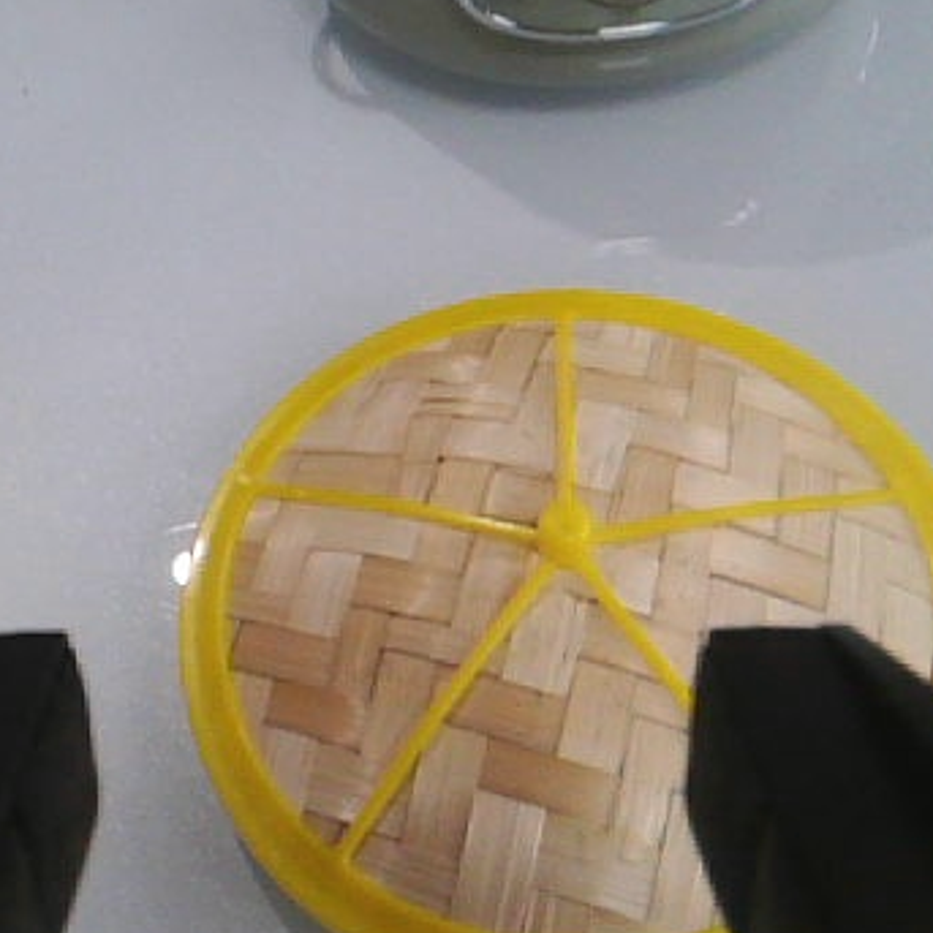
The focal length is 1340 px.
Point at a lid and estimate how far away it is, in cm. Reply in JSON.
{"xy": [477, 550], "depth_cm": 36.7}
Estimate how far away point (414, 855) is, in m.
0.333
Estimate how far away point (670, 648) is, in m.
0.345
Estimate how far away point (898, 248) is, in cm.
46.3
